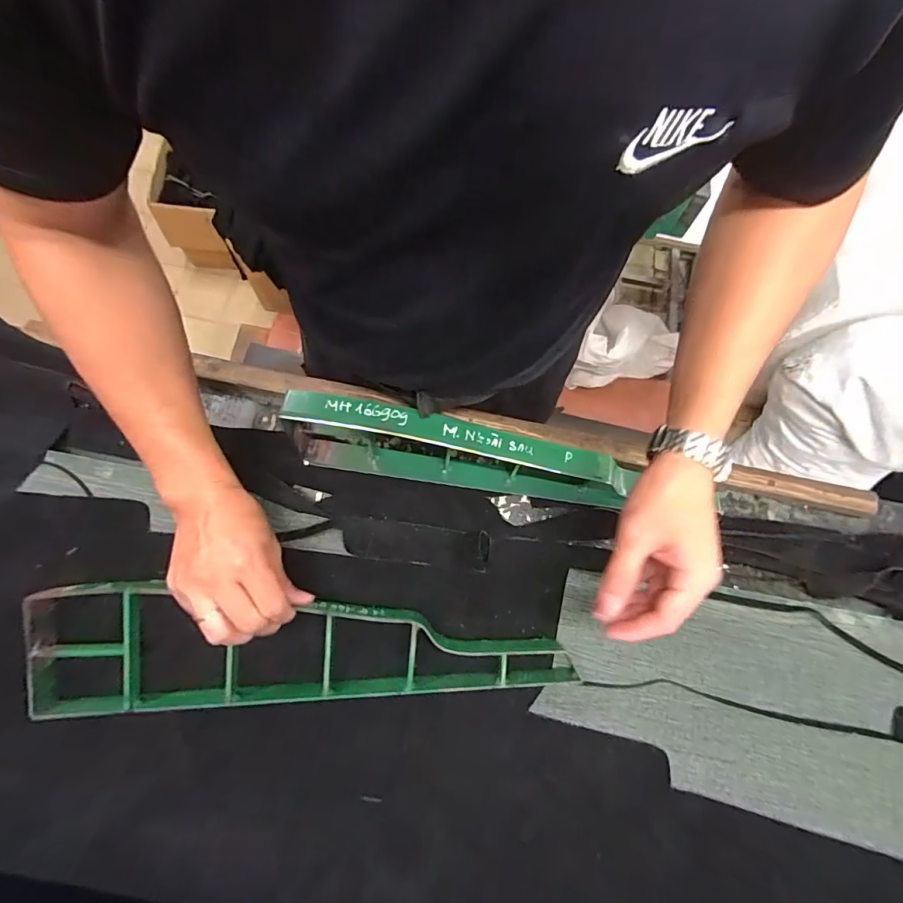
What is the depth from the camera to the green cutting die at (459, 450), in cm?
48.3
